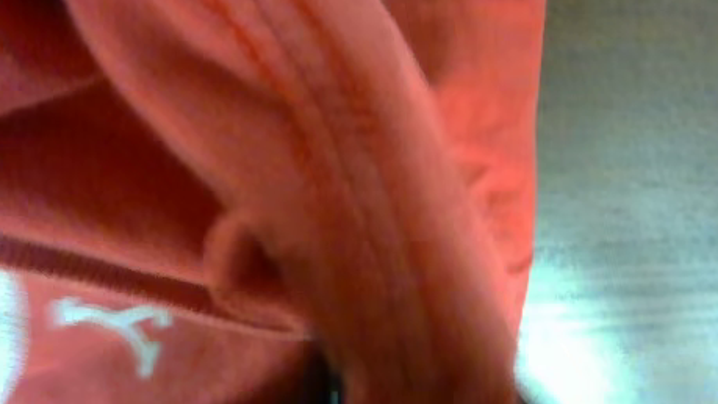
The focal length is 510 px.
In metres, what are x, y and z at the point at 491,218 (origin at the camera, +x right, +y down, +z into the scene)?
(0.056, 0.007, 0.210)

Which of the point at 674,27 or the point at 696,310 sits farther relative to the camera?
the point at 696,310

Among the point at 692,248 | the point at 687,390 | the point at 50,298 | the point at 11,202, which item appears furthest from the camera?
the point at 687,390

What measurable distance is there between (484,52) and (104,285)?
0.541 feet

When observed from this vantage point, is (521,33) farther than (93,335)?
No

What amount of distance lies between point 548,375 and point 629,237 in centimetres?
8.1

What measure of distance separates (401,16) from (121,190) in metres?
0.116

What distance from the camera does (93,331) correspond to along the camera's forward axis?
21.3 cm

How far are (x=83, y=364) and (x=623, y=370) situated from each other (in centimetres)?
25.1

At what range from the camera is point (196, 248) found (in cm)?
19.1

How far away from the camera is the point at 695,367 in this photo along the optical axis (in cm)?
25.9

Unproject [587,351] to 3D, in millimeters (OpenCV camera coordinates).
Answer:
(114, 75, 248)

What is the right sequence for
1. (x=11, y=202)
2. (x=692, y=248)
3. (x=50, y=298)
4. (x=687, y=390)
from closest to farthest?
(x=11, y=202) → (x=50, y=298) → (x=692, y=248) → (x=687, y=390)

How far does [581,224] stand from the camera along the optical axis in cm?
22.0

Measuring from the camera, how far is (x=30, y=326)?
0.694 feet

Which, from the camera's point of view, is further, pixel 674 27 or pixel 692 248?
pixel 692 248

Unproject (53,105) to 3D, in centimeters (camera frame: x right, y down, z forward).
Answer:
(-10.2, -3.3, 17.9)

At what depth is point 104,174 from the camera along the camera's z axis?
0.185 m

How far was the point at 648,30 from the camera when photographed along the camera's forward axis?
189mm

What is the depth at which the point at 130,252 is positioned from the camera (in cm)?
19.0

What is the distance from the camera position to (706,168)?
8.42 inches

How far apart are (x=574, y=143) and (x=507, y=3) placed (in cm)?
6.5
